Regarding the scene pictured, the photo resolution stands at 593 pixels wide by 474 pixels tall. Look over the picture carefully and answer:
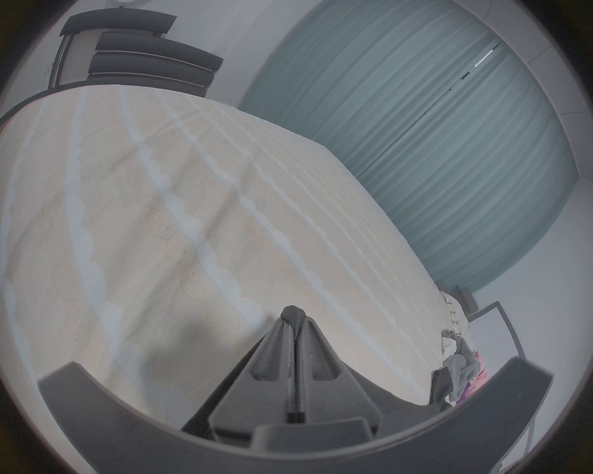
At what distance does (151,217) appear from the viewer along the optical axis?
9.4 centimetres

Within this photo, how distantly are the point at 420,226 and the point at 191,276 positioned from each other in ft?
5.194

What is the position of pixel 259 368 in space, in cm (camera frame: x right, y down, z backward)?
(-1.4, 5.3, -5.2)

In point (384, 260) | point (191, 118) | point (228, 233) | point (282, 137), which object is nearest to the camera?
point (228, 233)

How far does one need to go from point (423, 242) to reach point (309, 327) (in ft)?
5.240

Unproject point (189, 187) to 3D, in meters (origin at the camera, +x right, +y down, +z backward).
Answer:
(-0.102, -0.048, -0.135)

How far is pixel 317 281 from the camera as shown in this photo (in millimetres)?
174

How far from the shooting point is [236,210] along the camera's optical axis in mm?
158

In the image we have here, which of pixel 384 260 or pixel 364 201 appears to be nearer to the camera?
pixel 384 260

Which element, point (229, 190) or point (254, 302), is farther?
point (229, 190)

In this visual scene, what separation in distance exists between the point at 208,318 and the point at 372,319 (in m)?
0.207

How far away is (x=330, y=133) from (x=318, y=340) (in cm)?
157.2

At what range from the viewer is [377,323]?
20.0 centimetres

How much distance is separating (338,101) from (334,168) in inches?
39.14

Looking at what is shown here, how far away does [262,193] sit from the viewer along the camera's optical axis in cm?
20.5

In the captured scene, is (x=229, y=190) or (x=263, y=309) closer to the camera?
(x=263, y=309)

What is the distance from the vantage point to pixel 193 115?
218 millimetres

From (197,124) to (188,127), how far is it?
2.7cm

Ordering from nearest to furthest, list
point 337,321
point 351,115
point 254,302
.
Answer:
point 254,302 < point 337,321 < point 351,115

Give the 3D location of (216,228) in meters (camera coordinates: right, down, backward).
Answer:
(-0.068, -0.007, -0.130)

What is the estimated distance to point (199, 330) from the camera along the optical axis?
81 millimetres

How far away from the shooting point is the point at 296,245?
187 mm

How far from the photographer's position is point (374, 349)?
163 millimetres
